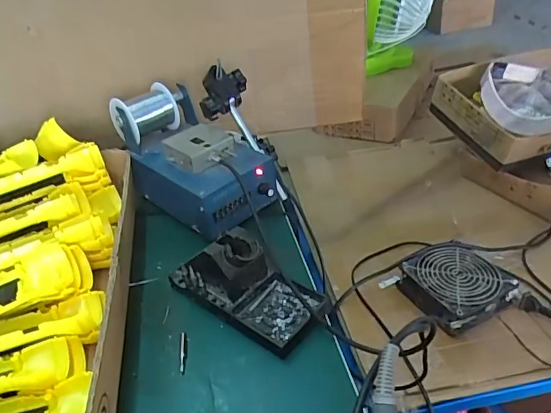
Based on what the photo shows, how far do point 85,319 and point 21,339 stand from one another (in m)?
0.056

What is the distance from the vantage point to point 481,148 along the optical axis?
2.878 feet

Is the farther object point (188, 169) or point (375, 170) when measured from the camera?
point (375, 170)

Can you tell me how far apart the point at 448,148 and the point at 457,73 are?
18.4 cm

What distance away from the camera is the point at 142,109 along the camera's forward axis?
63.4 cm

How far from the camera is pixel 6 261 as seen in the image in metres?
0.453

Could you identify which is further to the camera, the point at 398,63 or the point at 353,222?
the point at 398,63

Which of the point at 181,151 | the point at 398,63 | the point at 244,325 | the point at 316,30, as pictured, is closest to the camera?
the point at 244,325

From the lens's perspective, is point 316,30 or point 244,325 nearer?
point 244,325

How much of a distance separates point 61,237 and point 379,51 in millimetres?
1092

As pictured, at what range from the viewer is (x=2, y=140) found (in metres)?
0.749

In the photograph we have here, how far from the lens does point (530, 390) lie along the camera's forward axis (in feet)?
1.961

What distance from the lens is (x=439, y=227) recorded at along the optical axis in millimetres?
857

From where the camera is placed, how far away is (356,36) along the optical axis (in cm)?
87.4

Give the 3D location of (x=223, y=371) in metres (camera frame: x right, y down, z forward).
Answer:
(-0.046, 0.146, 0.424)

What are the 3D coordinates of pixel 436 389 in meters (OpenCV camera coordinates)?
(0.197, 0.225, 0.587)

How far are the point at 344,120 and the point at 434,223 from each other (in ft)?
0.827

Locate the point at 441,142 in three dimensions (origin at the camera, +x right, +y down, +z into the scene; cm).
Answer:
(37.8, -14.6, 108.9)

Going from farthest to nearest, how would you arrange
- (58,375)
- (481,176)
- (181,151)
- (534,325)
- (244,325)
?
1. (481,176)
2. (534,325)
3. (181,151)
4. (244,325)
5. (58,375)

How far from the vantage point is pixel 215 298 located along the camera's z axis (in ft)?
1.580

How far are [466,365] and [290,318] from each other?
0.958 ft

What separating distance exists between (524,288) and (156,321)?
51.9cm

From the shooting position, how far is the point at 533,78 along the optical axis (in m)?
0.998
